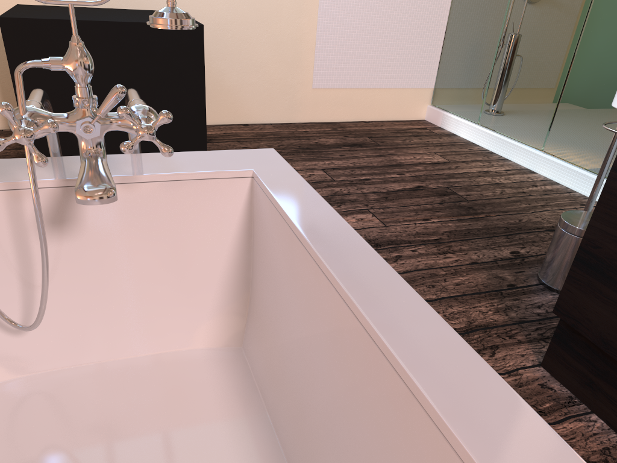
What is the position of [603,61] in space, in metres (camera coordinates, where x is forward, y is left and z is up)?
(2.91, -1.61, 1.04)

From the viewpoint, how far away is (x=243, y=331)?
3.84ft

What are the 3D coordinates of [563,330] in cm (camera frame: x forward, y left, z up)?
(155, -74, -22)

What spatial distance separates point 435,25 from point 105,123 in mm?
3937

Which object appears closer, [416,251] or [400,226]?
[416,251]

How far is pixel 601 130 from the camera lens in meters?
2.96

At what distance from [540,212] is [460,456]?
2582 millimetres

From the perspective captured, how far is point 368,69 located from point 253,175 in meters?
3.37

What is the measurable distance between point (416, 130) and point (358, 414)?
3775 mm

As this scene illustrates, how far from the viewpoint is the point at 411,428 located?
1.84 feet

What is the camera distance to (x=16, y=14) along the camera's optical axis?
2.45 m

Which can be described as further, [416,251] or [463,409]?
[416,251]

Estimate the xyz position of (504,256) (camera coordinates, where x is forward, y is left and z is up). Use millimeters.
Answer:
(2305, -844, -16)

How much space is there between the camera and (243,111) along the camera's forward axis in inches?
157

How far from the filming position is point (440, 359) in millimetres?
578

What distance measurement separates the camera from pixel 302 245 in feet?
2.74

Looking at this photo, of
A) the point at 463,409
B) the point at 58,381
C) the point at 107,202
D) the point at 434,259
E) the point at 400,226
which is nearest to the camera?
the point at 463,409

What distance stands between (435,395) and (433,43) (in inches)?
165

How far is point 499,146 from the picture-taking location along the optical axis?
3713 mm

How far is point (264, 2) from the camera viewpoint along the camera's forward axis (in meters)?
3.67

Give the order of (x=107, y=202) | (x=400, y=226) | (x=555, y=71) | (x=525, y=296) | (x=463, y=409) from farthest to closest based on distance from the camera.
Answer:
1. (x=555, y=71)
2. (x=400, y=226)
3. (x=525, y=296)
4. (x=107, y=202)
5. (x=463, y=409)

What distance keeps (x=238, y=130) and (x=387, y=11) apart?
56.4 inches

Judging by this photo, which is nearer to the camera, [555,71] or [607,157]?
[607,157]
